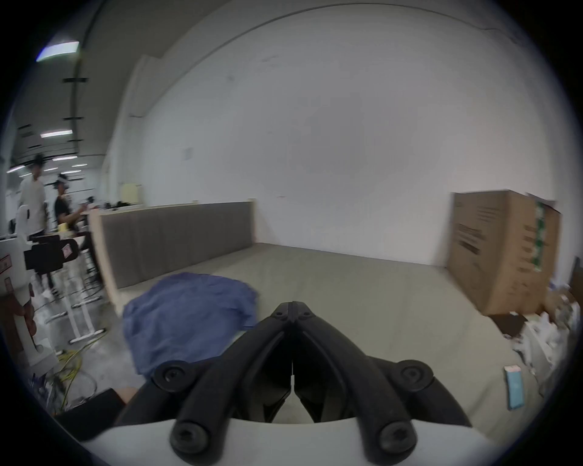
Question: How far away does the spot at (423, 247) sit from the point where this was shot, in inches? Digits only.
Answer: 37

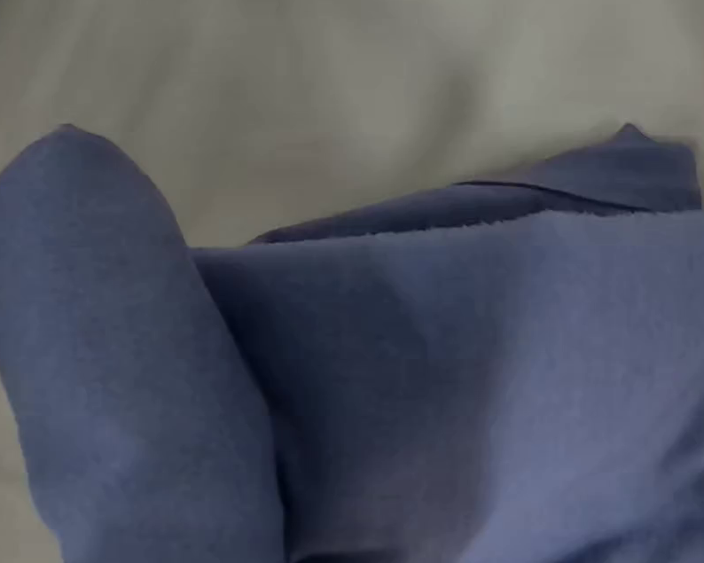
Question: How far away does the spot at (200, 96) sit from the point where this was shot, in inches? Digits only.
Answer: 7

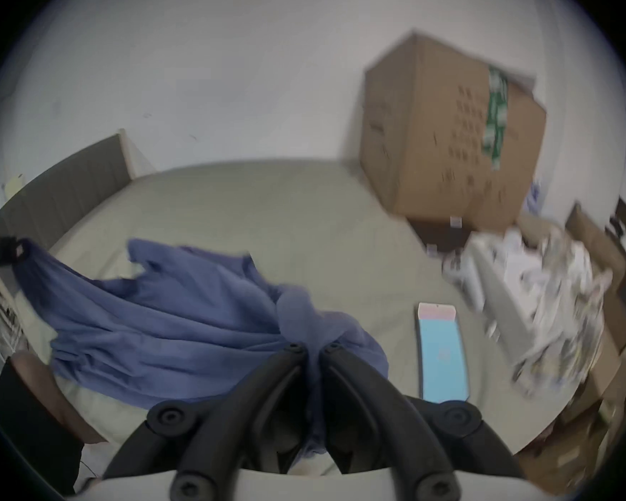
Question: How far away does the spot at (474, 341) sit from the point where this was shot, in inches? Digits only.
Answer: 10

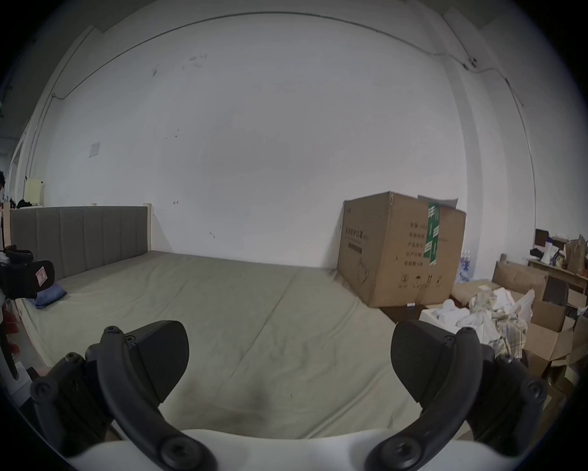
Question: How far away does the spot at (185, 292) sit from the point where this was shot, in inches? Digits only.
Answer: 26

